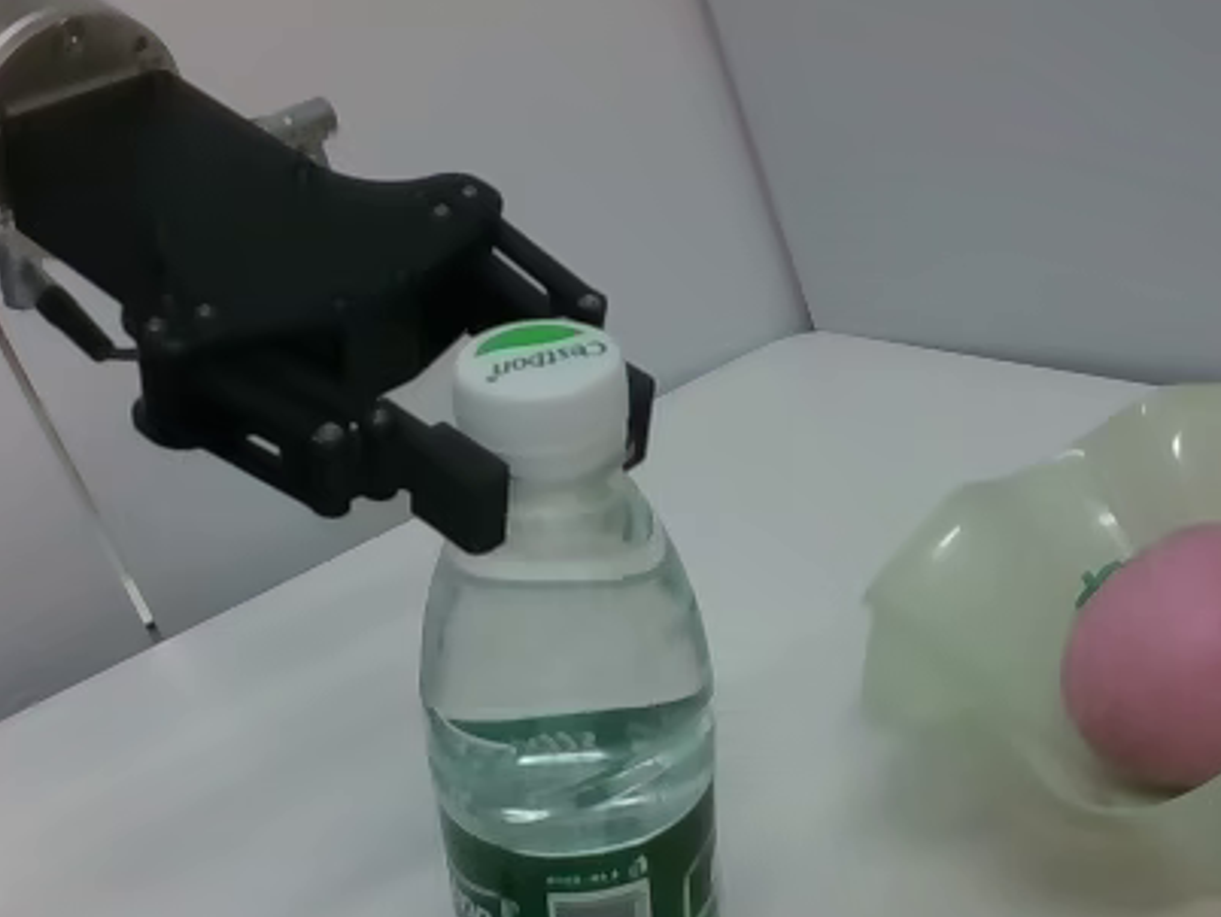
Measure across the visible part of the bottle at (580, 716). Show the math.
Actual size ≈ 5.7 cm
Endpoints: (431, 725), (710, 709)
Apparent size = √((710 − 431)² + (725 − 709)²) = 279 px
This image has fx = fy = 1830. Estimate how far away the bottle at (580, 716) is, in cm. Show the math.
Depth = focal length × actual size ÷ apparent size = 1830 × 5.7 ÷ 279 = 37.4 cm
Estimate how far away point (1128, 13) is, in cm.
62.4
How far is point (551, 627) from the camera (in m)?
0.359
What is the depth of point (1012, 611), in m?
0.503
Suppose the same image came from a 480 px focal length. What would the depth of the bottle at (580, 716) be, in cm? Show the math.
Depth = focal length × actual size ÷ apparent size = 480 × 5.7 ÷ 279 = 9.8 cm
